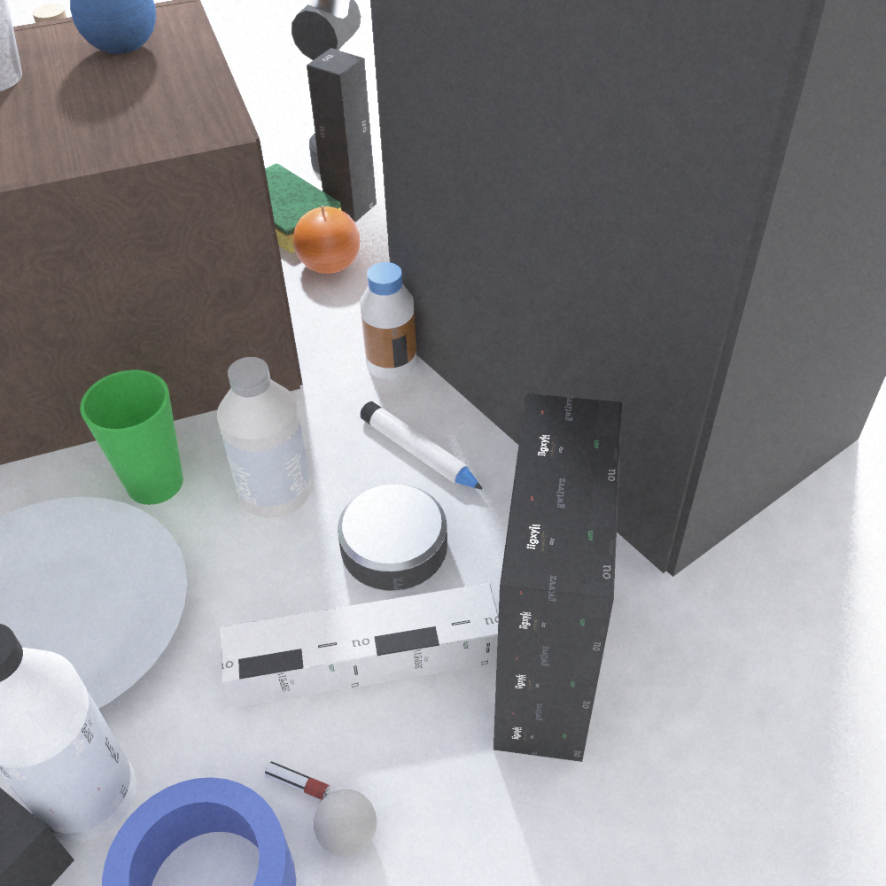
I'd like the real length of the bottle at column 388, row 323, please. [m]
0.11 m
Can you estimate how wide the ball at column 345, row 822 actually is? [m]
0.04 m
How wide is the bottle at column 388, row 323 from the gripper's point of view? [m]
0.05 m
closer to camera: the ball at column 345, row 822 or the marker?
The ball
